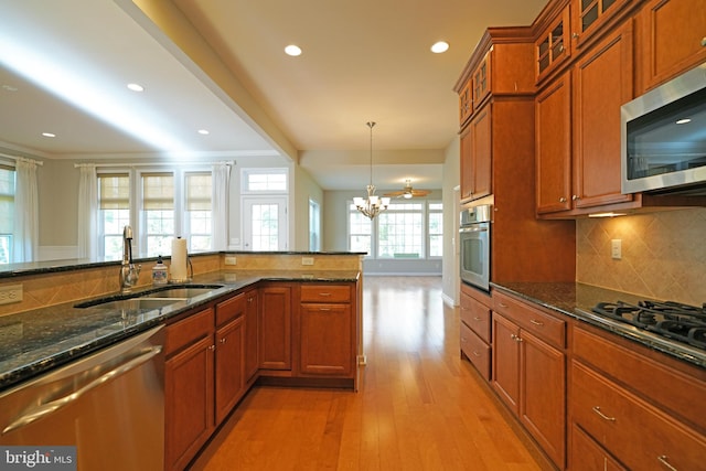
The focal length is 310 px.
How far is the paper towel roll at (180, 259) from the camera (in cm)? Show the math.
Endpoints: (179, 236), (178, 282)
Physical size ≈ 33.6 cm
Apparent size = √((179 − 178)² + (282 − 236)²) = 46 px
Distance from the camera = focal length × physical size / apparent size = 310 × 33.6 / 46 = 226.4 cm
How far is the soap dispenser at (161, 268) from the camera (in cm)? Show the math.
Endpoints: (160, 255), (160, 284)
Physical size ≈ 20.0 cm
Apparent size = 284 − 255 = 29 px
Distance from the camera = focal length × physical size / apparent size = 310 × 20.0 / 29 = 213.8 cm
